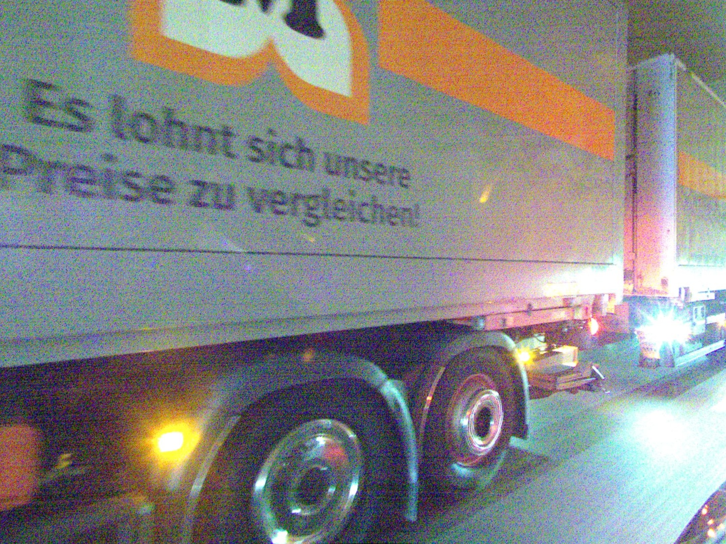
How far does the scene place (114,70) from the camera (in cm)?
140

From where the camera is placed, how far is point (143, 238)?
1.49 m

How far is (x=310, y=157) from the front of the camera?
6.28 ft

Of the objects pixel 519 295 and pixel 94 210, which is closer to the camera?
pixel 94 210

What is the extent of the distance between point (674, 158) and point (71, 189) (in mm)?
6040

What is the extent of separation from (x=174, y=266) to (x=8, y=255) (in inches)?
17.3

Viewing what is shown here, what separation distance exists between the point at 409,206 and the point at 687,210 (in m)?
4.88

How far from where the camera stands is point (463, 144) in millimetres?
2673

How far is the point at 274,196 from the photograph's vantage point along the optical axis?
2.06 metres

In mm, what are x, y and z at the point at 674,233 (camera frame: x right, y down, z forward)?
(3659, -435, 5223)

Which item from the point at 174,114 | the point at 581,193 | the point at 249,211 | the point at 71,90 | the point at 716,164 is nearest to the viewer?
the point at 71,90

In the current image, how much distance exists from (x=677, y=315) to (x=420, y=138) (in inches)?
191

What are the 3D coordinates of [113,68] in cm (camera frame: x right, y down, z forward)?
(-78, -62, 142)

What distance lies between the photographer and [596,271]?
3.85 metres

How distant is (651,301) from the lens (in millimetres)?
5954

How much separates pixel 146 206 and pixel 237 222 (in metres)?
0.31

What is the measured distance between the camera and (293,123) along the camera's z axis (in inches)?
71.3

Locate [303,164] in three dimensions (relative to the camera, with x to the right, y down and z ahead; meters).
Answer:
(-0.24, -0.43, 1.86)

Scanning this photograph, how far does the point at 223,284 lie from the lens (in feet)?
5.27

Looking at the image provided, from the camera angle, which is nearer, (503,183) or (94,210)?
(94,210)

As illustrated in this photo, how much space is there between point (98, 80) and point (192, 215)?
0.49 meters

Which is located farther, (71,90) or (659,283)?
(659,283)

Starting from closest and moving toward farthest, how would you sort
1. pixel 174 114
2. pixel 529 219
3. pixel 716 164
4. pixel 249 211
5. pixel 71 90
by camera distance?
1. pixel 71 90
2. pixel 174 114
3. pixel 249 211
4. pixel 529 219
5. pixel 716 164
